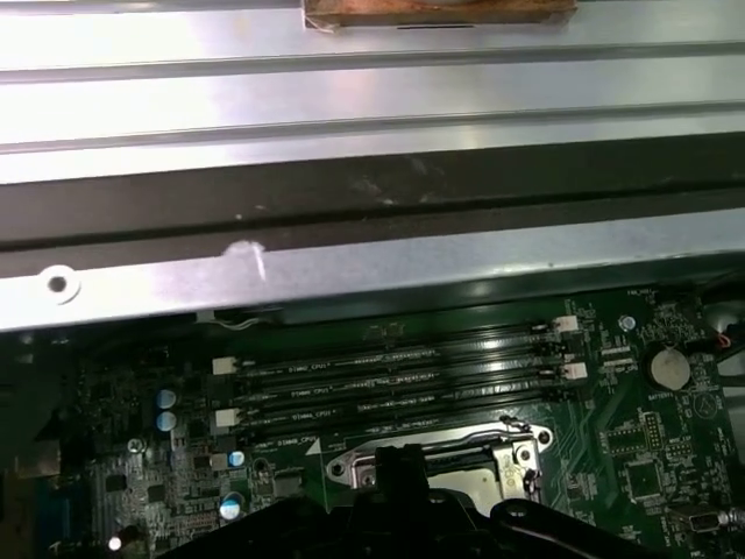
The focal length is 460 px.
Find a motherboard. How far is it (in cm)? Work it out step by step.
Position in the image: (575, 404)
Edge pixels: (77, 423), (729, 423)
Span in pixels = 729 − 77 = 652 px
Actual span ≈ 30.0 cm
Distance = focal length × actual span ÷ span in pixels = 460 × 30.0 ÷ 652 = 21.2 cm
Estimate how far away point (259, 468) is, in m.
0.197
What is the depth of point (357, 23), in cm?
25.5
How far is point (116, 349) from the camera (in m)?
0.196
